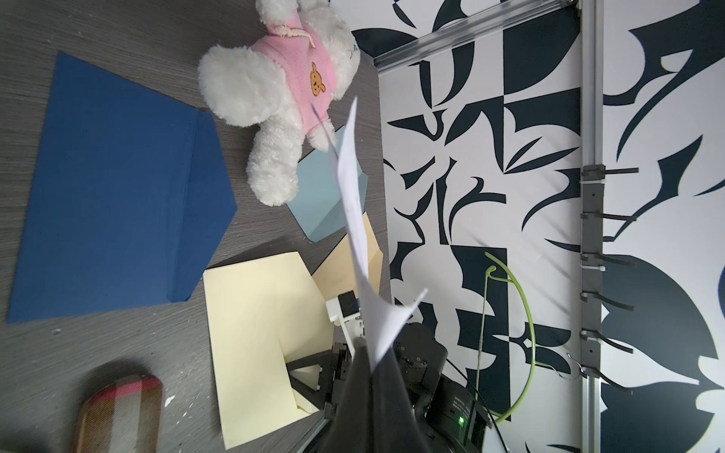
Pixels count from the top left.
* **distance between the surface at column 460, row 41 and the cream envelope near column 250, row 333:** 70.3 cm
* **the surface at column 460, row 41 camera depth:** 59.4 cm
* **camera-to-cream envelope near column 250, row 333 distance:** 35.6 cm
* **the surface at column 363, row 110 camera distance:** 61.8 cm
* **depth order the surface at column 405, row 19 vs the surface at column 304, row 415 - farther:** The surface at column 405, row 19
